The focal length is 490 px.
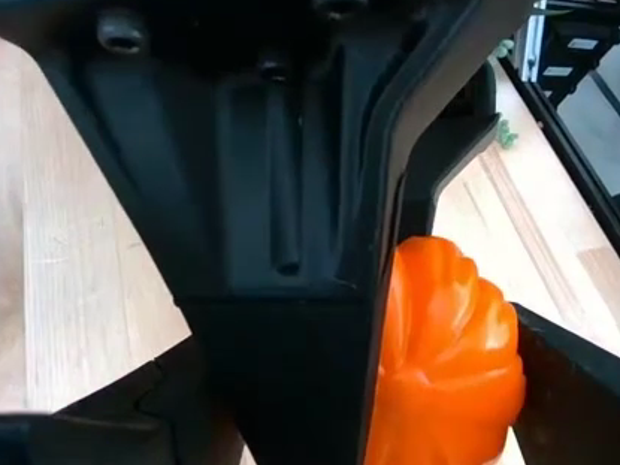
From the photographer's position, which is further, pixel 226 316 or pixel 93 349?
pixel 93 349

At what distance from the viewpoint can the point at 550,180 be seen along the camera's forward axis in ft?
1.34

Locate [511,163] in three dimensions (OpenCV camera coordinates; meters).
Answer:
(0.173, -0.059, 0.406)

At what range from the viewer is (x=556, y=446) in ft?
0.25

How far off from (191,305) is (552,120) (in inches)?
18.77

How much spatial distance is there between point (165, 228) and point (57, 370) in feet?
0.71

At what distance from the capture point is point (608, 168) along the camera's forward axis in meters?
1.83

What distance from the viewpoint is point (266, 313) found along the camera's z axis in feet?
0.21

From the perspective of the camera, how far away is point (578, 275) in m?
0.36

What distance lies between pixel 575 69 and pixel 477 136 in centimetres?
62.9

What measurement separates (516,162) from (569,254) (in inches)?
3.61

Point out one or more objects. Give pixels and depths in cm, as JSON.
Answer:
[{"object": "pumpkin", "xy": [442, 370], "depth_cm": 7.5}]

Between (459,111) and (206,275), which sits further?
(459,111)

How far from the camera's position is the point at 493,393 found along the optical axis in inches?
2.99

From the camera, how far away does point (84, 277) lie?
0.869ft

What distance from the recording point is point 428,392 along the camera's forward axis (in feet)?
0.24

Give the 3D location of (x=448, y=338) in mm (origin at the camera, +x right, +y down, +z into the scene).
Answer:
(23, 17, 77)

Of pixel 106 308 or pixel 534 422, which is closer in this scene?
pixel 534 422
